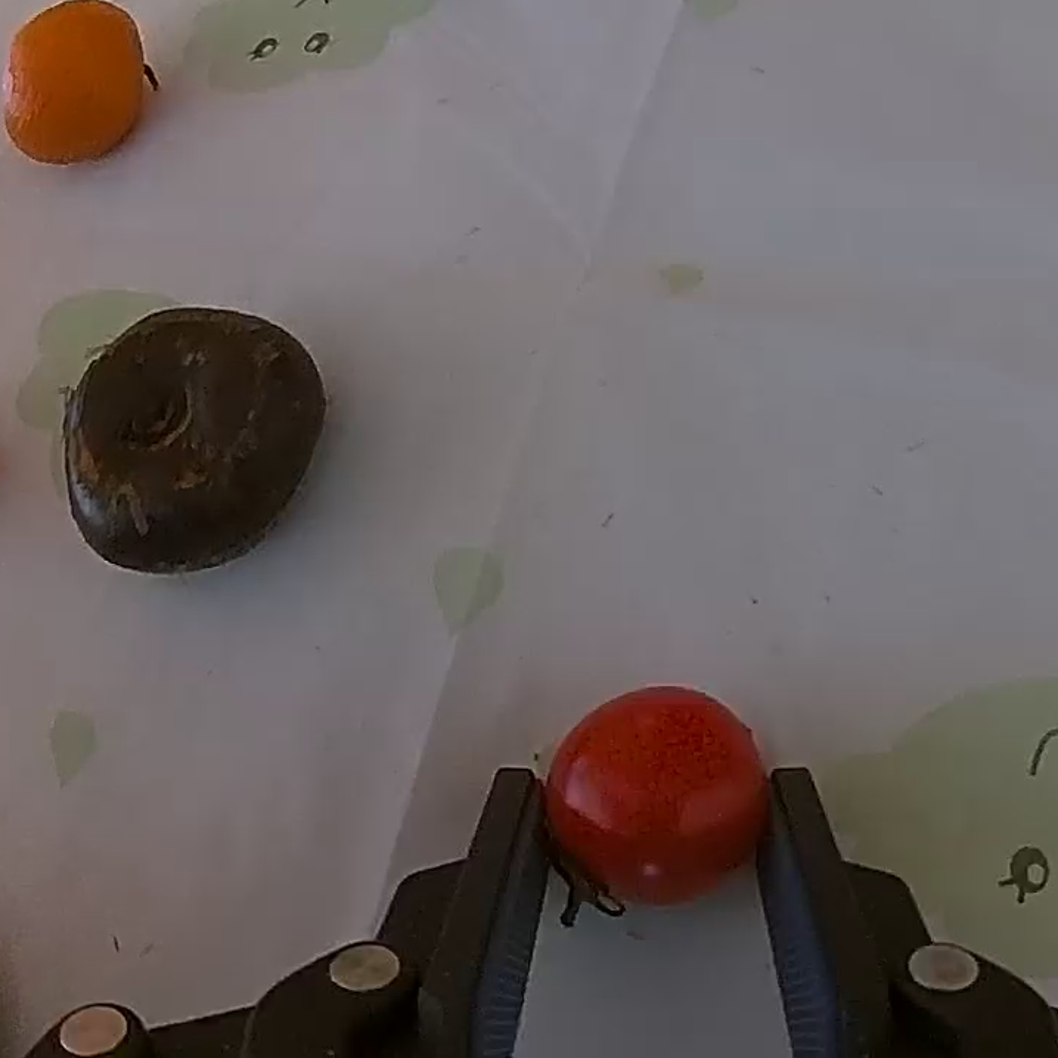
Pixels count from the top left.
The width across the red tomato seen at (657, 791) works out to 2.7 cm.
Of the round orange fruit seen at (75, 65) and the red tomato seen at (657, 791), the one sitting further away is the round orange fruit.
